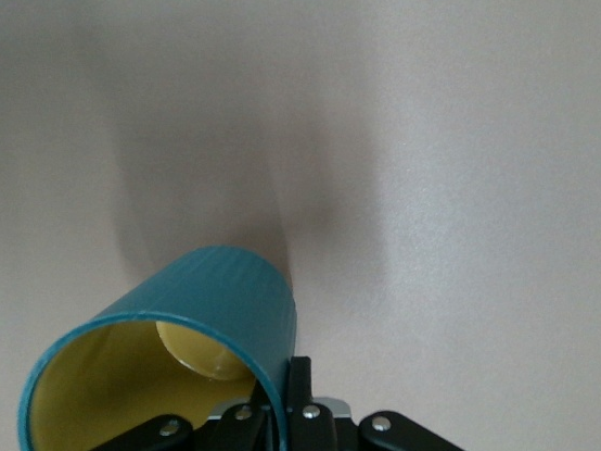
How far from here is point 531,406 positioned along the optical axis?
0.732 ft

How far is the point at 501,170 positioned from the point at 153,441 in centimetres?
18.7

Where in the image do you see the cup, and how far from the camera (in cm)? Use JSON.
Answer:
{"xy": [170, 366], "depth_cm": 19.6}

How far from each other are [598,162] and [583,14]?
0.069 metres

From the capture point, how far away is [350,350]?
0.227 m

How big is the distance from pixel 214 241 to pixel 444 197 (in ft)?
0.395

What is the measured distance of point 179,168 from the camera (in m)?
0.218

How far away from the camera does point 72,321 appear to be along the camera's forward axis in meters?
0.238

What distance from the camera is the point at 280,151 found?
8.35 inches

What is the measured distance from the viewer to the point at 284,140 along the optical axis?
211 mm

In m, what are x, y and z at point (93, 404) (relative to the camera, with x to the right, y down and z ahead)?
(-0.073, 0.064, 0.150)

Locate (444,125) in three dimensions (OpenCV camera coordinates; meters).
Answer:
(0.070, -0.049, 0.203)

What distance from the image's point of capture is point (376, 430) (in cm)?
10.6

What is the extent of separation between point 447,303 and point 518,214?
0.189 feet

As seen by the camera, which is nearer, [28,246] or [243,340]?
[243,340]

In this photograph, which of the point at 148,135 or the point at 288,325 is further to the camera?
the point at 148,135

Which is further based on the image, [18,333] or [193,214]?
[18,333]

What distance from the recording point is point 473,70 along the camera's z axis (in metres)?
0.197
